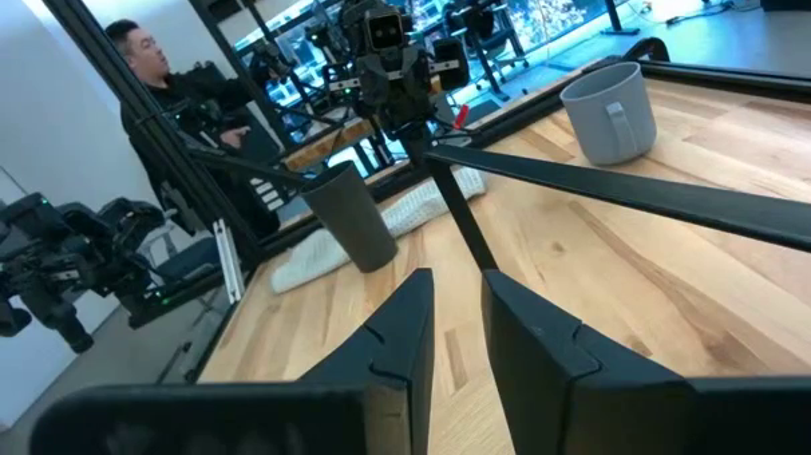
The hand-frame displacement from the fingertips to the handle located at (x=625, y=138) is 0.199 m right, 0.033 m down and 0.361 m forward.
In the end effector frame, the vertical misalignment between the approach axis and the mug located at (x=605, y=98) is 0.008 m up.
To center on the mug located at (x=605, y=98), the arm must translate right.
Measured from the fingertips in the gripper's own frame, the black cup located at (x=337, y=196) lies 0.113 m left, 0.104 m down and 0.382 m forward.
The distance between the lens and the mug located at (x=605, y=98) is 0.446 m.
